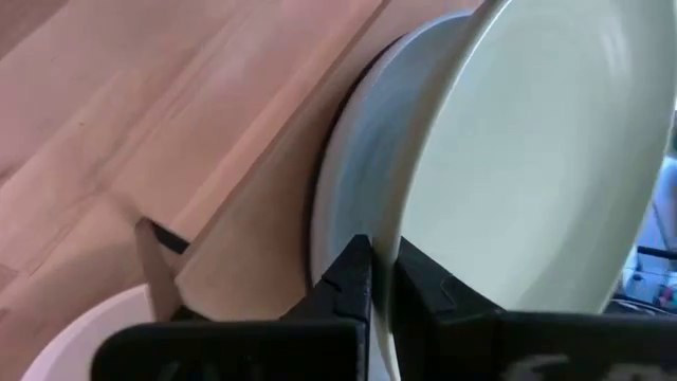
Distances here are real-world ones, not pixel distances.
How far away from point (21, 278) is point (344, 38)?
309 millimetres

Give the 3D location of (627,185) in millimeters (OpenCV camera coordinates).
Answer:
(152, -3, 184)

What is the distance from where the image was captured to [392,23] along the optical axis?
17.2 centimetres

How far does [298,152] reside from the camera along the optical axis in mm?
148

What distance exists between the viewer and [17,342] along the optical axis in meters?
0.22

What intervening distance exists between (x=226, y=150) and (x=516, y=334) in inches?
10.68

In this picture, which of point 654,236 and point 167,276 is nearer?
point 167,276

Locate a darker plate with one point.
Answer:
(354,201)

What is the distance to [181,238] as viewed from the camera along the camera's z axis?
0.27 m

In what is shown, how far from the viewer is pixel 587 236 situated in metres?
0.18

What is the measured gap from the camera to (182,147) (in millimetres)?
259

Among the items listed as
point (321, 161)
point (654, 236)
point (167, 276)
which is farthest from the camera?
point (654, 236)

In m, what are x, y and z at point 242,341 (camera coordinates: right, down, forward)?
(-0.010, 0.015, 0.035)

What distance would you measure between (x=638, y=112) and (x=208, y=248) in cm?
21.5

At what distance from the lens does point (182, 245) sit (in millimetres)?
265

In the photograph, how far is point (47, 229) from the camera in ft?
0.72

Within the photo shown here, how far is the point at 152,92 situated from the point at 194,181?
7.0 cm

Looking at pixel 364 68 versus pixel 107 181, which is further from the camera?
pixel 107 181
